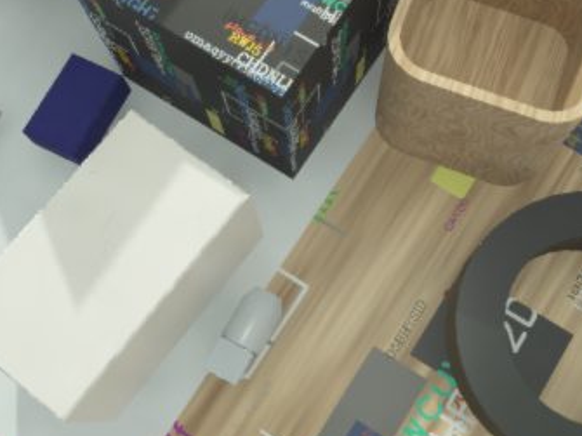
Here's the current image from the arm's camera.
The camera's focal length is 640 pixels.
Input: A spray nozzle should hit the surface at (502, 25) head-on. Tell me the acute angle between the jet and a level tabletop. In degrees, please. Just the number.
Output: 90
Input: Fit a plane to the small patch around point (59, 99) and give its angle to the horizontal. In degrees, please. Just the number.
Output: 0
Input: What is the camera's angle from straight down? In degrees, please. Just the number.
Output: 18
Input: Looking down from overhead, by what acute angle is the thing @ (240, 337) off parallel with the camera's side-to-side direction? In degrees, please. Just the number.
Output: 61
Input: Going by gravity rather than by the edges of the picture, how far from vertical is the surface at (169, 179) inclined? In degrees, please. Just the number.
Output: 90
